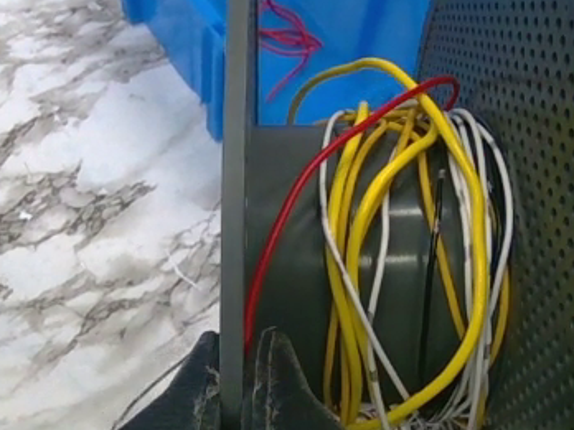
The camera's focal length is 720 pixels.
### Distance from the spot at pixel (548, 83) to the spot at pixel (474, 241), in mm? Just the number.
35

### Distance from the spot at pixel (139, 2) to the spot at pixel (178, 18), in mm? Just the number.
83

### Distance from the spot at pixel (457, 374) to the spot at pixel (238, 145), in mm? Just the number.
76

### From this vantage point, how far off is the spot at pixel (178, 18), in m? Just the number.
0.51

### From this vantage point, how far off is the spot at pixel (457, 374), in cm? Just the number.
15

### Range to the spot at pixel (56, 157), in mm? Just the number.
523

